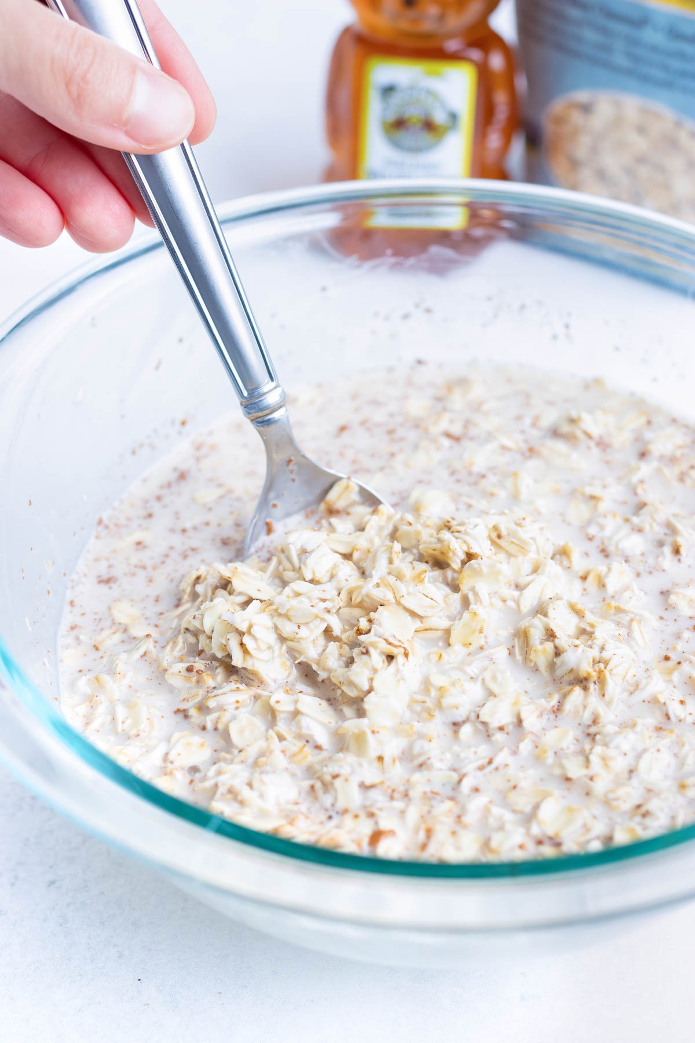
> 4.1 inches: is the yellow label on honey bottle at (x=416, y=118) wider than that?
nope
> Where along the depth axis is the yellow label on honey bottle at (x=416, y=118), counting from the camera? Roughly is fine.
23 inches
